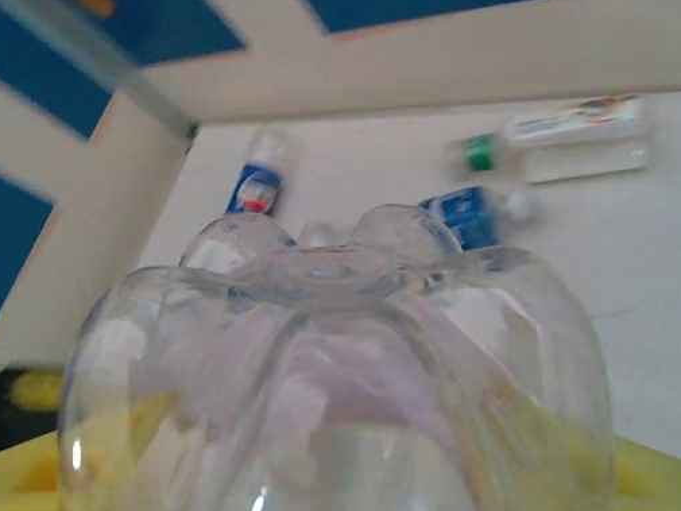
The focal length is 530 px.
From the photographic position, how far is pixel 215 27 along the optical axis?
68.6 centimetres

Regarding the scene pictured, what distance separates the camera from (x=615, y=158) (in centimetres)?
53.0

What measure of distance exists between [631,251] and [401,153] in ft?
0.960

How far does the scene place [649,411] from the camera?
43.4cm

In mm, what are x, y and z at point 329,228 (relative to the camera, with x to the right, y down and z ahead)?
(-14, -34, 662)

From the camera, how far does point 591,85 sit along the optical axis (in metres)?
0.578

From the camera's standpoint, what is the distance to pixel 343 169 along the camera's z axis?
2.324 ft

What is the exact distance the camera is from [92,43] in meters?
0.785

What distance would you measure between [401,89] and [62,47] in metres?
0.513

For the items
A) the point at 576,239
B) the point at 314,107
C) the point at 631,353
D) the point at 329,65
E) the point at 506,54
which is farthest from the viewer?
the point at 314,107

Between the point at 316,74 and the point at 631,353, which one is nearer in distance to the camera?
the point at 631,353

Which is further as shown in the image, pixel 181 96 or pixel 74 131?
pixel 181 96

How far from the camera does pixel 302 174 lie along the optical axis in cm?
74.1

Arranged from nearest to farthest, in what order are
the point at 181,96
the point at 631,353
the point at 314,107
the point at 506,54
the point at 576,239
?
the point at 631,353 < the point at 576,239 < the point at 506,54 < the point at 314,107 < the point at 181,96

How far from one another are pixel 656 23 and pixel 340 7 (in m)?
0.315

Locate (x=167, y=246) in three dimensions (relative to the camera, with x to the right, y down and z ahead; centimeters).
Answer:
(-26.9, -1.5, 82.1)

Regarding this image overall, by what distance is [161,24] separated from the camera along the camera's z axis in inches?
28.12

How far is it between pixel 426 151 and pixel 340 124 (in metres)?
0.153

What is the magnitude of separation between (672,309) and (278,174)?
1.585 feet

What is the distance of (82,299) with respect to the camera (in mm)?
842

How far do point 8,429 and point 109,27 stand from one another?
0.677m

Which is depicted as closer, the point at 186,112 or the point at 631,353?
the point at 631,353

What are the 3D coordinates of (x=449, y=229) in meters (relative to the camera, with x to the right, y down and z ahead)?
(0.108, -0.025, 0.525)
